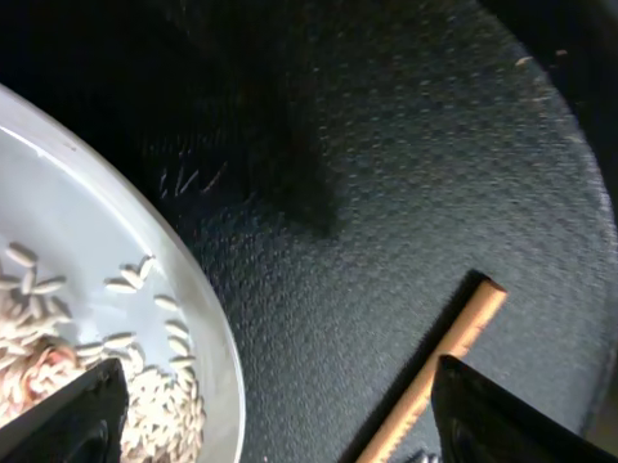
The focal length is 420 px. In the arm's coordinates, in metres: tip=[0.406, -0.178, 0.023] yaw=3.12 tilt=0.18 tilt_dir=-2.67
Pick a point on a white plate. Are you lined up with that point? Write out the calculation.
White plate: pixel (3, 172)
Spot straight below the gripper: (265, 315)
Gap right in the picture ≈ -0.057 m
Gap up in the picture ≈ 0.045 m
Picture right, in the arm's axes = (cos(yaw), sin(yaw)) = (cos(3.12), sin(3.12)) = (-1.000, 0.022)
Picture up, in the arm's axes = (-sin(yaw), cos(yaw)) = (-0.022, -1.000)
Move = gap right * picture right + gap up * picture up = -0.057 * (-1.000, 0.022) + 0.045 * (-0.022, -1.000) = (0.056, -0.046) m
Target = tip + move = (0.406, -0.178) + (0.056, -0.046) = (0.462, -0.224) m
Distance to move = sqrt(0.056^2 + (-0.046)^2) = 0.072 m
Lined up (within 0.02 m)? 0.072 >= 0.02, so no
